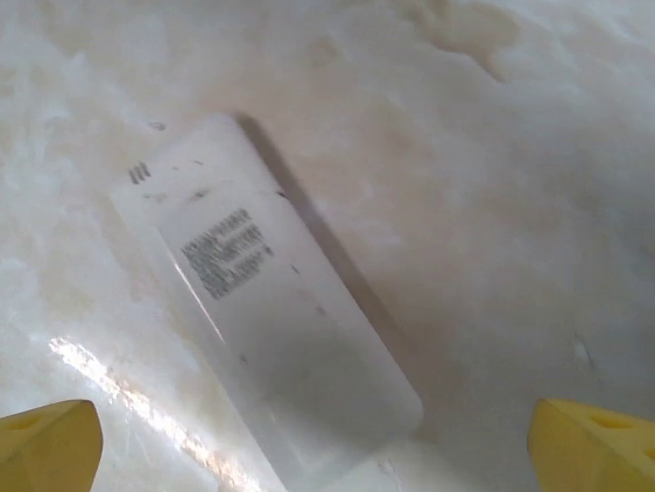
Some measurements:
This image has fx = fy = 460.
Next: the spot at pixel (132, 8) or the spot at pixel (184, 178), which is closer to the camera? the spot at pixel (184, 178)
What is the depth value of the spot at pixel (65, 304) in centimeters? roughly 16.8 centimeters
what is the distance from camera to the spot at pixel (579, 176) minus the distance to the spot at pixel (350, 379)
I need it in centimeters. roughly 2.4 centimeters
Can you tell how far the spot at pixel (500, 316) is from the camera in centimeters? roughly 16.8 centimeters
Need depth of the spot at pixel (28, 287) from the camera. I need it in centimeters. roughly 16.9 centimeters
Next, the distance between the spot at pixel (184, 178) and the spot at pixel (579, 176). I need it in centimeters. roughly 14.5 centimeters
